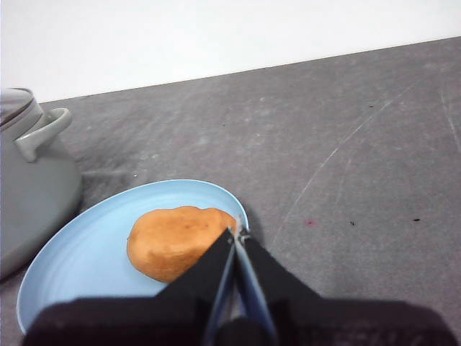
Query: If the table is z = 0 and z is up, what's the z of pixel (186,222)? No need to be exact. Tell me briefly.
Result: Its height is 55 millimetres.
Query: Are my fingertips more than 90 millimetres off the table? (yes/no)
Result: Yes
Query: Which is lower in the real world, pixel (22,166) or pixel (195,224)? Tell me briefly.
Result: Pixel (195,224) is lower.
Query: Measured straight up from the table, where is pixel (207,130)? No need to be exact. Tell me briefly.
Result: It's 0 millimetres up.
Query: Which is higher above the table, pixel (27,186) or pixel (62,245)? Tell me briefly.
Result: It's pixel (27,186).
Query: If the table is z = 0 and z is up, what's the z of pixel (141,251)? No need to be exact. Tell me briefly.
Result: It's 47 millimetres up.
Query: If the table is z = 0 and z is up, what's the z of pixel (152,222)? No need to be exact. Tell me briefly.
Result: Its height is 58 millimetres.
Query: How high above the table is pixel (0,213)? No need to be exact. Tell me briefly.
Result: It's 73 millimetres up.
